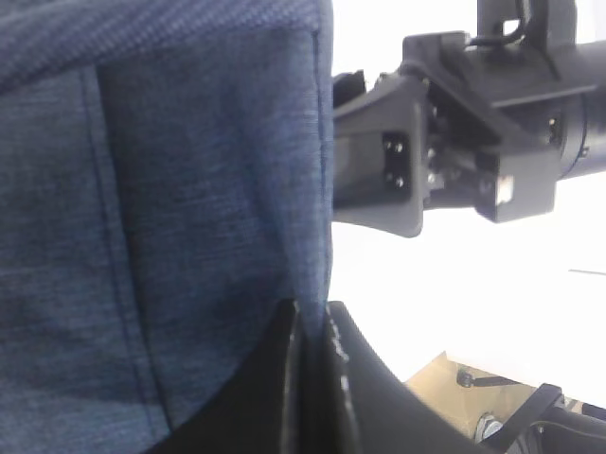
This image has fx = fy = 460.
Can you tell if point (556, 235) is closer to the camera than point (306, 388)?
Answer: no
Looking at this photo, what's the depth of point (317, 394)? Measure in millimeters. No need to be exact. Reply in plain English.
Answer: From the lens, point (317, 394) is about 102 millimeters away.
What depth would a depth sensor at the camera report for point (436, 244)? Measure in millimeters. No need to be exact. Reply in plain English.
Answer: Measured from the camera, point (436, 244) is 481 millimeters away.
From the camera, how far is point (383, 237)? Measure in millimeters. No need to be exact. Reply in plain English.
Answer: Seen from the camera, point (383, 237) lies at a depth of 438 millimeters.
